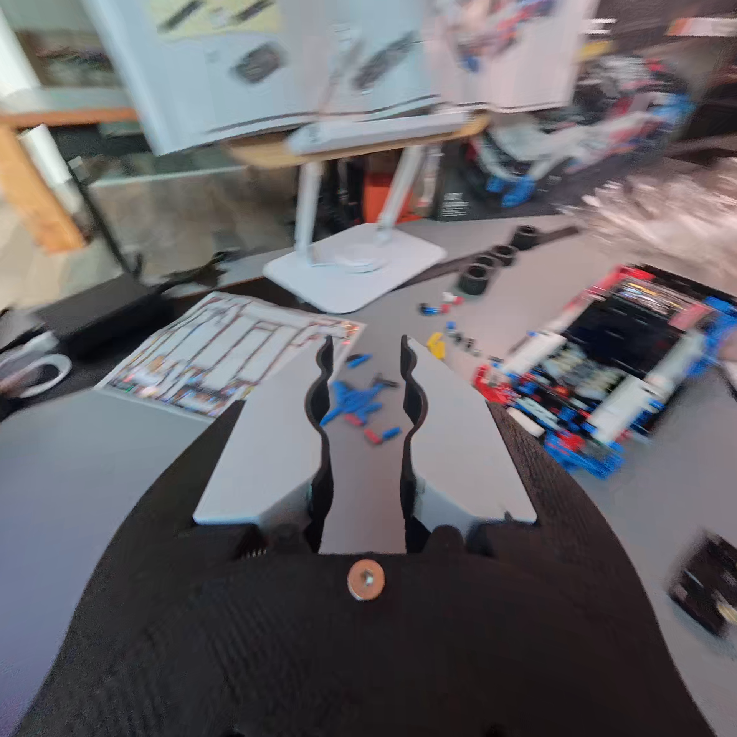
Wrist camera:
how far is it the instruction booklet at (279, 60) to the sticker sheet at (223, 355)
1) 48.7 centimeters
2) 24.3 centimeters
2
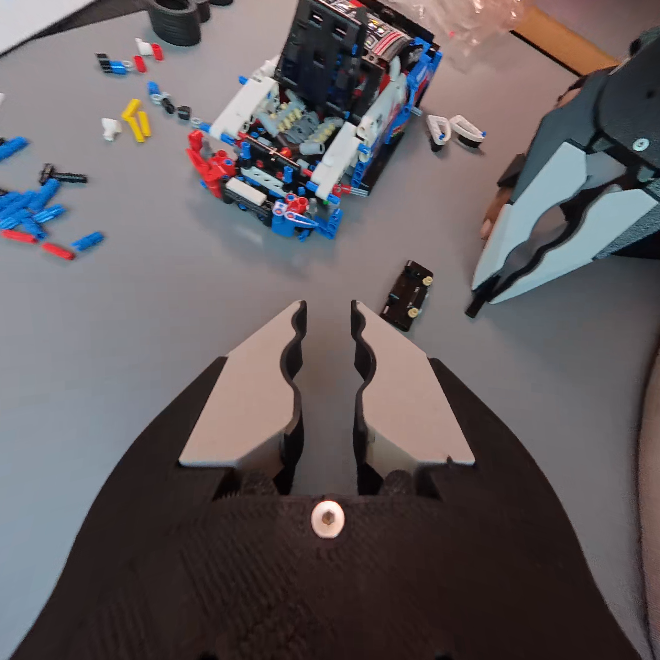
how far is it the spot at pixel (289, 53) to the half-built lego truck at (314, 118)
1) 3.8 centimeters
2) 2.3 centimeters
1
